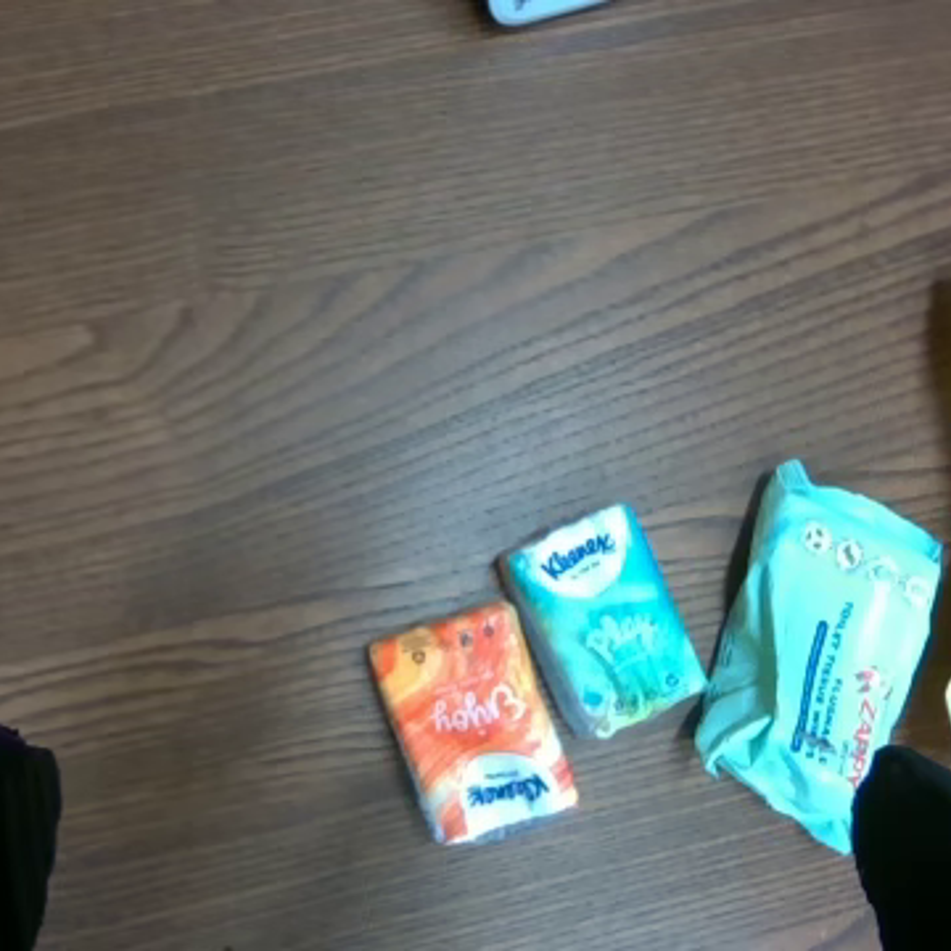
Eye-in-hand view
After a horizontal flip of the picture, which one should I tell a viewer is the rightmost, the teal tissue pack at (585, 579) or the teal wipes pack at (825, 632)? The teal tissue pack.
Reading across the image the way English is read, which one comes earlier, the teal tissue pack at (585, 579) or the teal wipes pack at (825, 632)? The teal tissue pack.
